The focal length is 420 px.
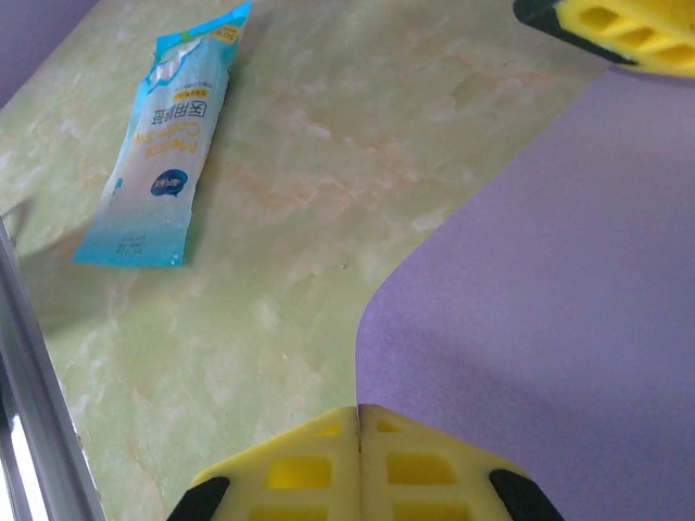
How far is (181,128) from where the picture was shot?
0.24 meters

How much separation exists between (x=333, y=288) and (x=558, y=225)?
0.286ft

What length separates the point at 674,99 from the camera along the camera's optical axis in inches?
5.66

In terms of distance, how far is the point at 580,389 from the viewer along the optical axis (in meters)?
0.12

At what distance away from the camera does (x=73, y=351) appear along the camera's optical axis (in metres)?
0.23

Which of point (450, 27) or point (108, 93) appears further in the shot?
point (108, 93)

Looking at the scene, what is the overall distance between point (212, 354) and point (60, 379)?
0.10 metres

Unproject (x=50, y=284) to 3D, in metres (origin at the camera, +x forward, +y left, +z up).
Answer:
(0.265, 0.190, -0.015)

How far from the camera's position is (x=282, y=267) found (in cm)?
19.1

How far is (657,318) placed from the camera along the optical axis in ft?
0.40

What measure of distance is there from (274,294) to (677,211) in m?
0.15

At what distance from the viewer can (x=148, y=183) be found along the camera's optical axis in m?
0.24

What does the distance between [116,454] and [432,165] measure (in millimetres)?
189

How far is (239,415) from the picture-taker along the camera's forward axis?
16.9 centimetres

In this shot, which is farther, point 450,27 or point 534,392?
point 450,27

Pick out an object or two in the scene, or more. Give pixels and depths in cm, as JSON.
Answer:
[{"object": "blue-and-white packet", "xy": [163, 163], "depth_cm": 23.7}]

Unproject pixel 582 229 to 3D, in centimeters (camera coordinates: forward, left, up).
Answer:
(13.9, -7.7, 1.1)

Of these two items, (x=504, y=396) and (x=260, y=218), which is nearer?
(x=504, y=396)
